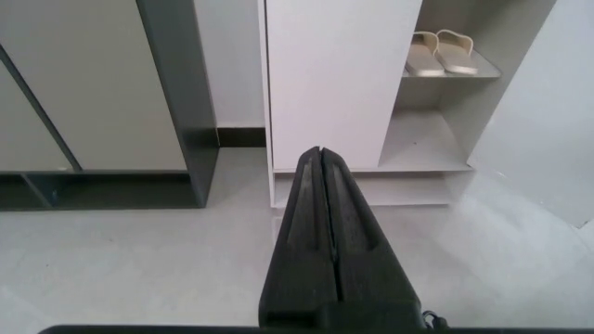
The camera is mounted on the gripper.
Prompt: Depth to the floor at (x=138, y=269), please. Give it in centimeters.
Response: About 65.2 centimeters from the camera.

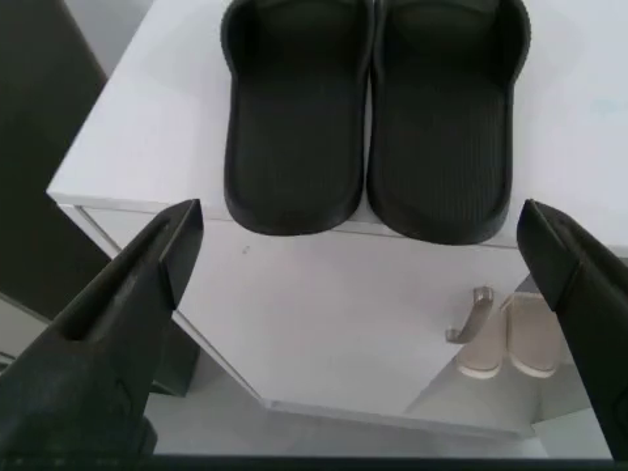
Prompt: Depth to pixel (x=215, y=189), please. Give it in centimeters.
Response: About 28.1 centimeters from the camera.

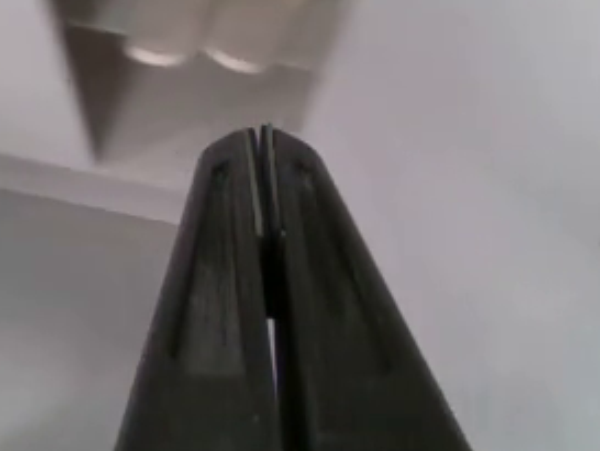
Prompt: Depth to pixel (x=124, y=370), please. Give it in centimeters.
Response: About 91.9 centimeters from the camera.

